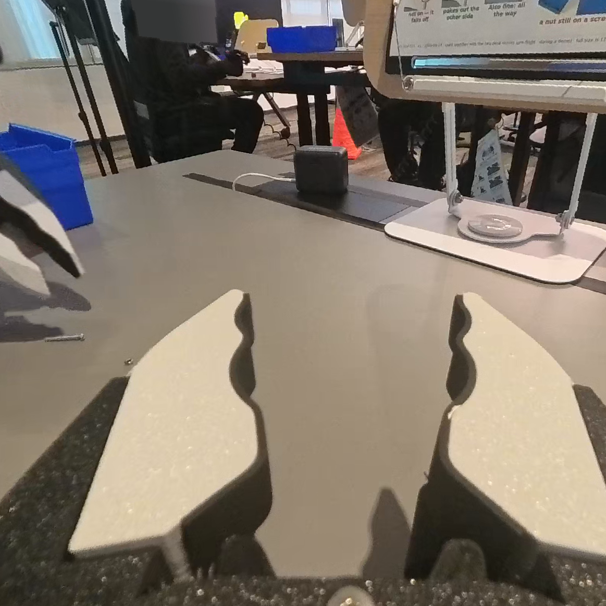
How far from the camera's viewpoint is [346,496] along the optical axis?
213 millimetres

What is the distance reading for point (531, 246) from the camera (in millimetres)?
434

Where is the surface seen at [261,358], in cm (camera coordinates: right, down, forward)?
(-2.8, 4.3, 32.0)

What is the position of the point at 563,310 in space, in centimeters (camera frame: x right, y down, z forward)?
(22.5, 0.7, 33.3)

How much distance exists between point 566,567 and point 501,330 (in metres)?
0.059

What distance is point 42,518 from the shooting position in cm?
6.6

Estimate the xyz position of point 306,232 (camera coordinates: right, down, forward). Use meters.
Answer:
(0.010, -0.085, 0.526)

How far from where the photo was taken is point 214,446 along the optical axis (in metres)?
0.076

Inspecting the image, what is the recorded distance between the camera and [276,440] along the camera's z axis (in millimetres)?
251

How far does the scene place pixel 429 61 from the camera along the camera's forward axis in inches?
16.40

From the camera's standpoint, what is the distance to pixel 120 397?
0.088 metres

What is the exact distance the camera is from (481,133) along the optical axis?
173.3 cm

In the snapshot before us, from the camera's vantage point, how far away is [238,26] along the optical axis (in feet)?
10.440
